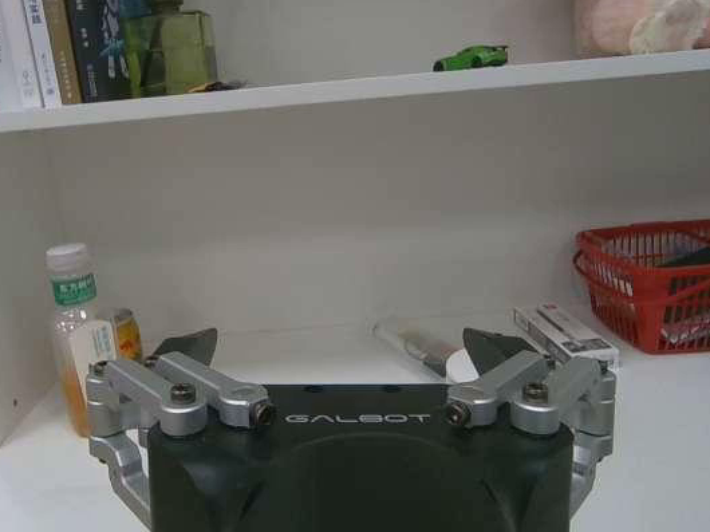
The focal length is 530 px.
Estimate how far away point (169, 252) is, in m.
0.753
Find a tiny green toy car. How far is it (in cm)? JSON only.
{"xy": [474, 56], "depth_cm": 53.4}
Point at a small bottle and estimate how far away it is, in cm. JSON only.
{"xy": [85, 338], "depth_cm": 53.8}
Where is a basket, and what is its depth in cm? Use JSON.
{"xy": [682, 310], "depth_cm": 59.7}
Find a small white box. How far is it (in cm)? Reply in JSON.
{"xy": [567, 338], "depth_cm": 63.4}
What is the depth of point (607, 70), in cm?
47.0
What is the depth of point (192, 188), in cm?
73.1
